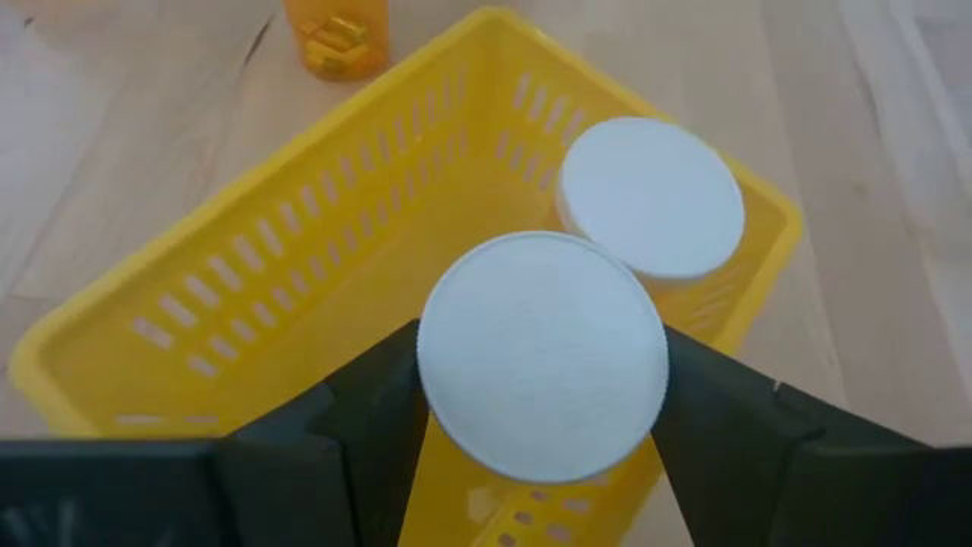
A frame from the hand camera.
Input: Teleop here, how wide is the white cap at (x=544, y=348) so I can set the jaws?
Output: 4.6 centimetres
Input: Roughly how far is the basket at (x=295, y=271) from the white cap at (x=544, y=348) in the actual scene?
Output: 8.4 centimetres
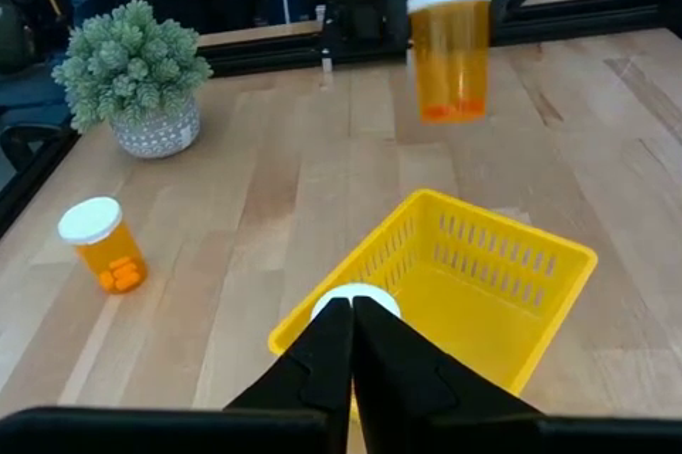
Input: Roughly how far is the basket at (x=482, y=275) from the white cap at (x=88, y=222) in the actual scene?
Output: 27.0 centimetres
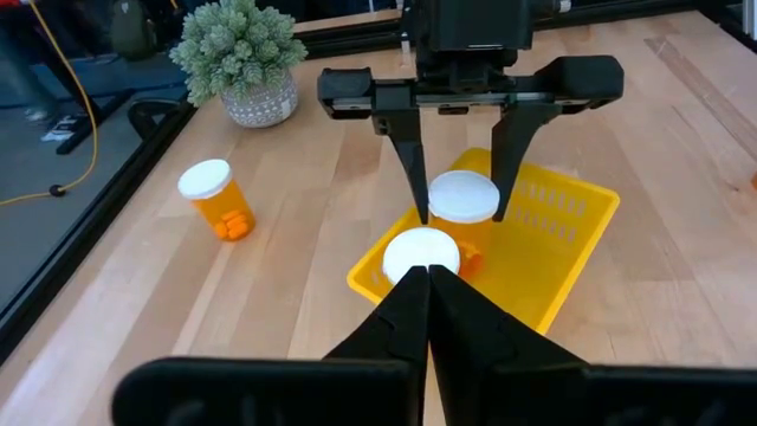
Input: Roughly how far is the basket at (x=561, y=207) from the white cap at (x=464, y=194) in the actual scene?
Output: 8.7 centimetres
